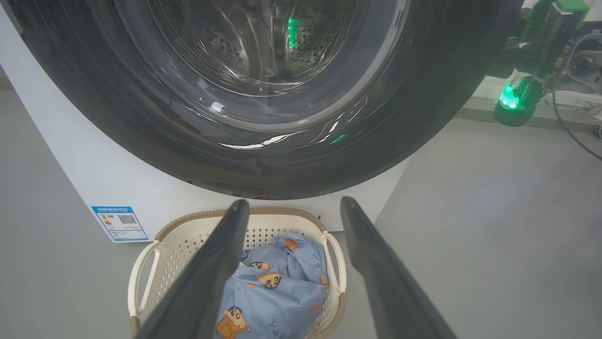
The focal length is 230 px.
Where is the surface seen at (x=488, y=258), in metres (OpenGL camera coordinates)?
(0.476, -0.233, -0.578)

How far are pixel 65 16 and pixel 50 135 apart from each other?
17.3cm

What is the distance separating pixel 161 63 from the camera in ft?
0.90

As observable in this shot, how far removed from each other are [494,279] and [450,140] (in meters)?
0.75

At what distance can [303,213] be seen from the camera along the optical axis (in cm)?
44.0

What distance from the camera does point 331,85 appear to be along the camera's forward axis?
0.34 meters

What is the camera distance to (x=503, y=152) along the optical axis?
1.08 meters

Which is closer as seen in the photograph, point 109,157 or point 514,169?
point 109,157

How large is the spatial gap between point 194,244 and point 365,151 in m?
0.34

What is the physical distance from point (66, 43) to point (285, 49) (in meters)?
0.24

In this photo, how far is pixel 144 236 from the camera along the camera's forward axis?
456 mm

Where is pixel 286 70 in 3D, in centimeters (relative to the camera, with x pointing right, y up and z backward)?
(-1.9, 13.9, -34.1)

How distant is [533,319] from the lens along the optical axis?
463 millimetres

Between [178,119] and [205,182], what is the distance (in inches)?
3.90

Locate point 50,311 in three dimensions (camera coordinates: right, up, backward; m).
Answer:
(-0.417, -0.244, -0.368)

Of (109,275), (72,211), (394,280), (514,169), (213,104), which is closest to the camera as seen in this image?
(394,280)

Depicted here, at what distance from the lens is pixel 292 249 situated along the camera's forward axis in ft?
1.34

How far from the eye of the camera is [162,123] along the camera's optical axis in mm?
295

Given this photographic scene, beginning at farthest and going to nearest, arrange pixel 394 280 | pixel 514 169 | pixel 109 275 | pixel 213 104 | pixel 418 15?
1. pixel 514 169
2. pixel 109 275
3. pixel 213 104
4. pixel 418 15
5. pixel 394 280

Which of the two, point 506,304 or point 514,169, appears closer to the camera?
point 506,304

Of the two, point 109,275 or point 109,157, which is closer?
point 109,157

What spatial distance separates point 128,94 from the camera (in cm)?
26.8

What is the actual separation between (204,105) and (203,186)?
0.12 m
